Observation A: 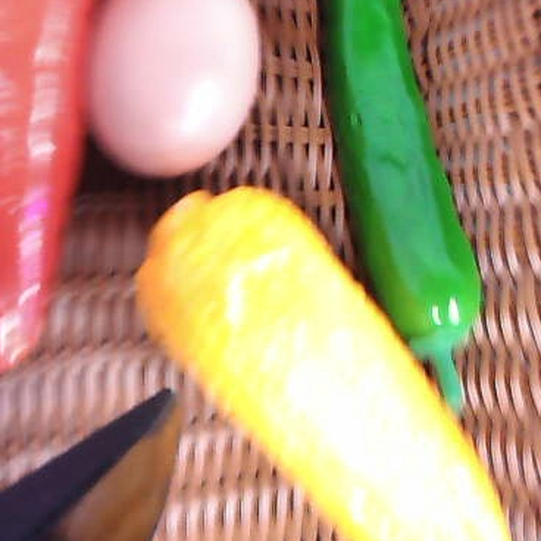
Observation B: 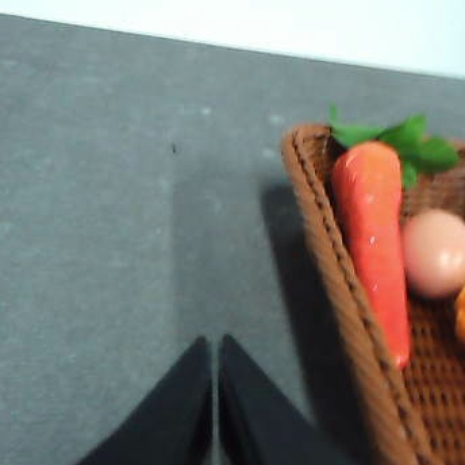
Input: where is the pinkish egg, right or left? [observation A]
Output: left
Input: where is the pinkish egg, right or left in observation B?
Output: right
